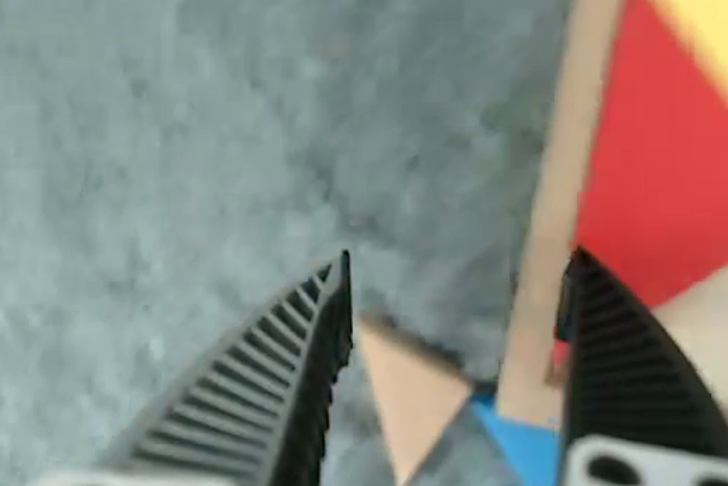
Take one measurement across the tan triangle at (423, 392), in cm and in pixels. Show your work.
Physical size ≈ 2.3 cm
Edge pixels: (377, 405), (465, 381)
Size in pixels = √((465 - 377)² + (405 - 381)²) = 91 px
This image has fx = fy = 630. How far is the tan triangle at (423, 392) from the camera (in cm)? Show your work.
Depth = focal length × physical size / size in pixels = 630 × 2.3 / 91 = 15.9 cm
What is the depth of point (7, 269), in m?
0.176
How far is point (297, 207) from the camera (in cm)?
16.8
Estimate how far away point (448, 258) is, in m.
0.164
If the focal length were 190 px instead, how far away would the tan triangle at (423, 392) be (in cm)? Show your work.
Depth = focal length × physical size / size in pixels = 190 × 2.3 / 91 = 4.8 cm
